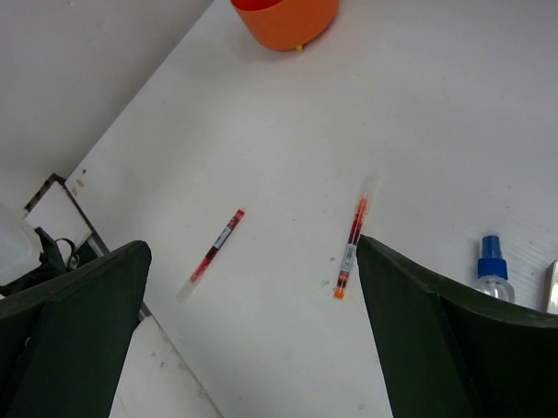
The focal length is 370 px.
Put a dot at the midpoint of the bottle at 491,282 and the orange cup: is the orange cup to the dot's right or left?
left
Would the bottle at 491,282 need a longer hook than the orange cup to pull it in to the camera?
no
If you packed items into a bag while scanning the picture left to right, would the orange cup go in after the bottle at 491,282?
no
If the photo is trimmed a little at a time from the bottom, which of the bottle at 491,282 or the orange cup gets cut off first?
the bottle
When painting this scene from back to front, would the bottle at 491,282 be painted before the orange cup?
no
